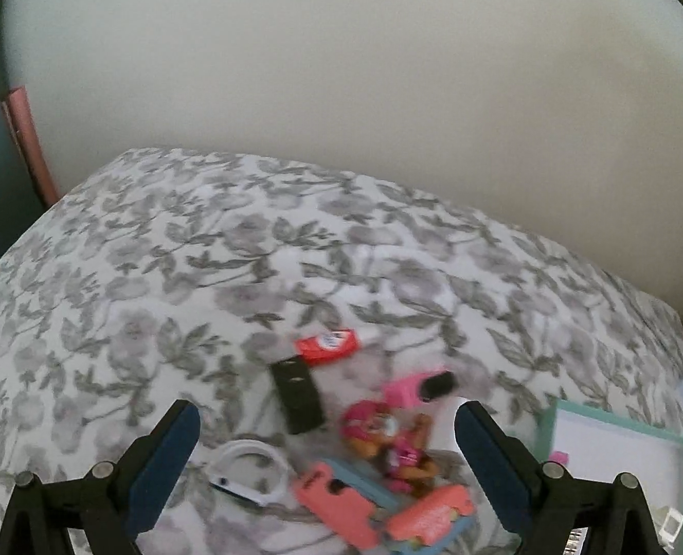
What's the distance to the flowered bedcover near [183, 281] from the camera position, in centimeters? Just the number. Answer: 32.7
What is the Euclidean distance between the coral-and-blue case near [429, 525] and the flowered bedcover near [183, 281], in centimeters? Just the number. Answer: 33.5
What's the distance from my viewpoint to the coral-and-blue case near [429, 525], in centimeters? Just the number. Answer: 15.2
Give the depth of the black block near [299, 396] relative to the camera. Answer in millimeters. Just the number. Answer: 196
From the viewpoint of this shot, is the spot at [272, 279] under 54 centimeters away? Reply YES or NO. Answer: YES
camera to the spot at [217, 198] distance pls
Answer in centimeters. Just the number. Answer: 44.2
